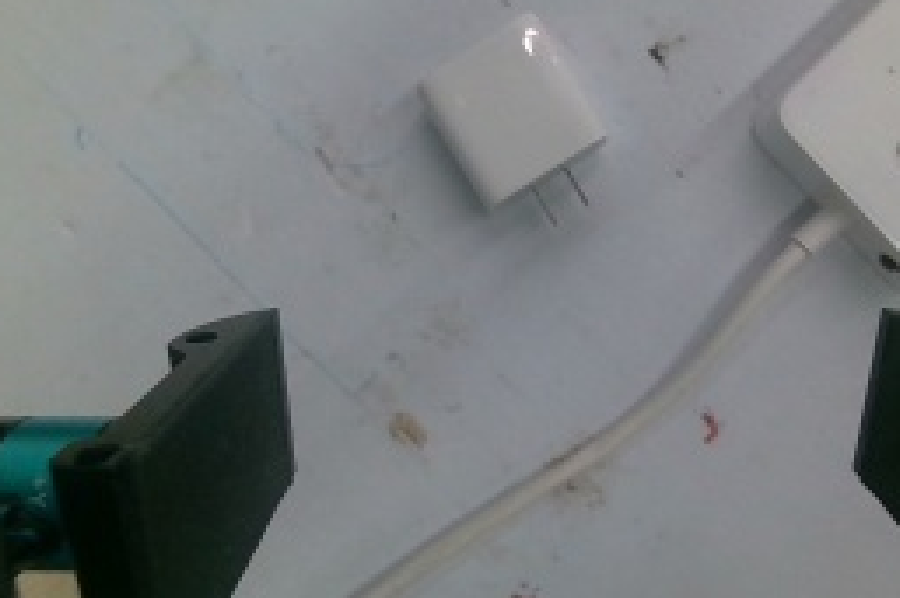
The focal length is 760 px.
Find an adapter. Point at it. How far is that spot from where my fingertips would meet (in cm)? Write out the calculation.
Where the fingertips would meet: at (575, 359), depth ≈ 11.2 cm
Adapter: at (513, 106), depth ≈ 24.8 cm
Forward = object depth - fingertip depth = 24.8 - 11.2 = 13.6 cm
Right of the fingertips ≈ -0.8 cm
Down from the fingertips ≈ -8.0 cm
Total distance = sqrt(forward^2 + right^2 + down^2) = sqrt(13.6^2 + (-0.8)^2 + (-8.0)^2) = 15.8 cm
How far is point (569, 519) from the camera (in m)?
0.286
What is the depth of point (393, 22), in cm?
27.2
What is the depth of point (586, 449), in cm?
28.0
